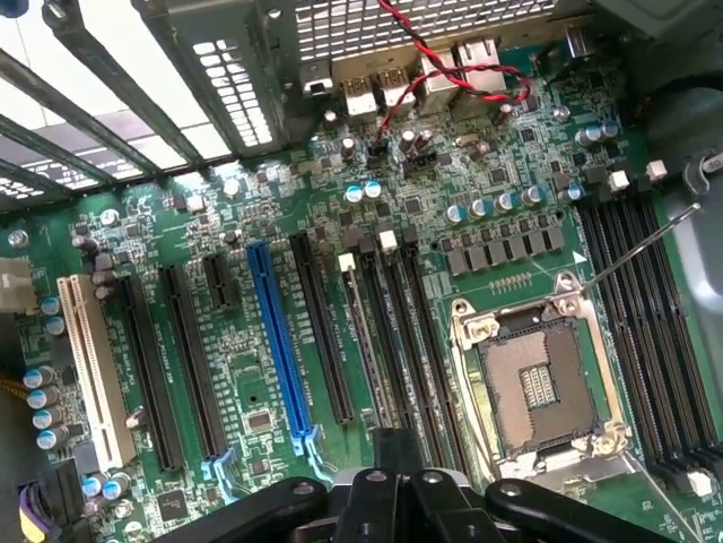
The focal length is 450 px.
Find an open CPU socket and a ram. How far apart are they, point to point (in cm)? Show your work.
Open CPU socket: at (542, 380), depth ≈ 21.9 cm
Ram: at (364, 338), depth ≈ 21.3 cm
Offset in the image plane ≈ 9.1 cm
Depth offset = 21.9 − 21.3 = 0.6 cm
Total distance = √(offset in the image plane² + depth offset²) = √(9.1² + 0.6²) = 9.1 cm
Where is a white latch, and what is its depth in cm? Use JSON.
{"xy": [347, 264], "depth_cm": 19.4}
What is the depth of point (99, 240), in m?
0.207
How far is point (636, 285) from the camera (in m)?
0.223
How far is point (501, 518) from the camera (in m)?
0.090
